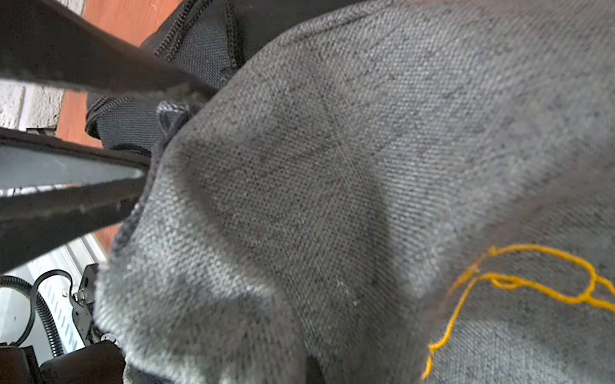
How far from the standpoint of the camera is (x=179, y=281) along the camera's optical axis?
9.8cm

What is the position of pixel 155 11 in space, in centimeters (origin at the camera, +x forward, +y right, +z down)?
(31.1, -12.1, -13.4)

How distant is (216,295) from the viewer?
96 millimetres

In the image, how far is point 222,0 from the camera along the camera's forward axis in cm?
25.3

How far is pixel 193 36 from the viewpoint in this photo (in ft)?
0.867

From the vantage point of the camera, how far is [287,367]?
0.277ft

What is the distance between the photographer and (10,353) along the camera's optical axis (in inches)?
11.04

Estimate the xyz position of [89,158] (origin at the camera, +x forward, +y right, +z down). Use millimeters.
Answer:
(130, -70, -10)

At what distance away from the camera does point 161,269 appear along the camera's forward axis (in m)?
0.099

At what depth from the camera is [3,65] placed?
79mm

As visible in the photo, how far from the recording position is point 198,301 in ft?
0.314
